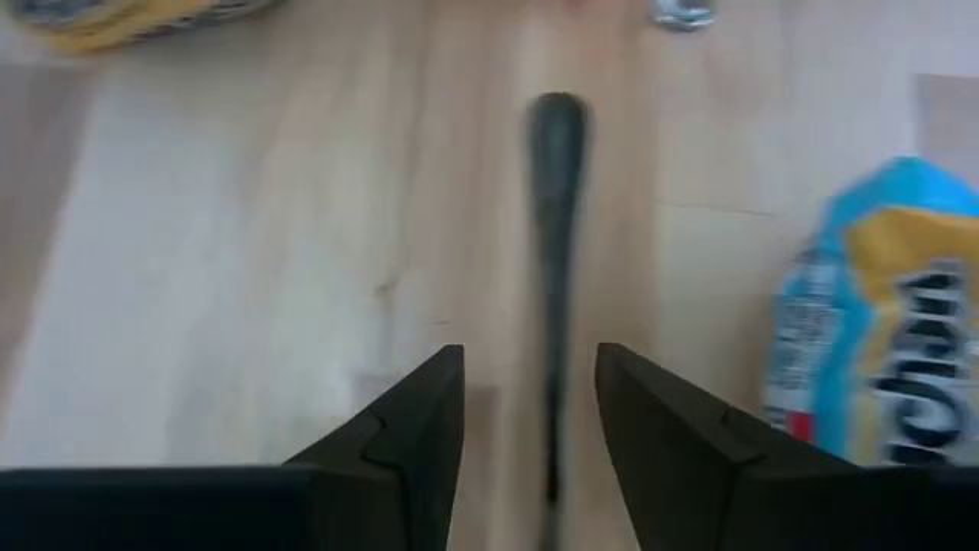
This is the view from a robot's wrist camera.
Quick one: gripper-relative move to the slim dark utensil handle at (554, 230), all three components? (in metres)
0.008 m right, 0.019 m up and 0.049 m forward.
